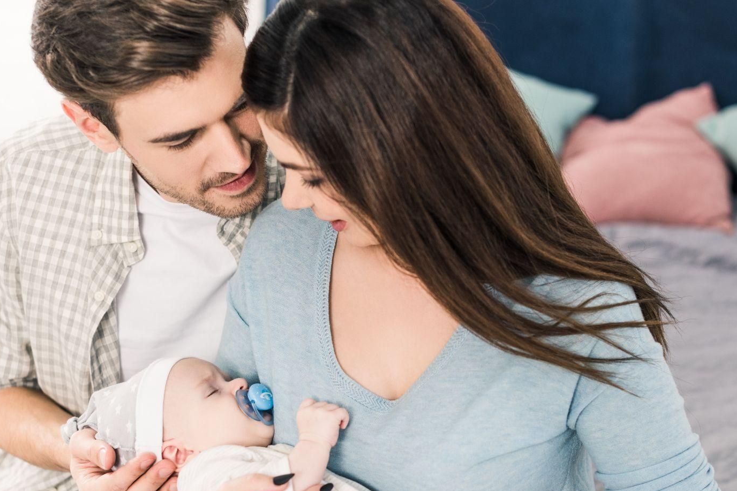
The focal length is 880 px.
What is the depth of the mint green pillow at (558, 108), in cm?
300.2
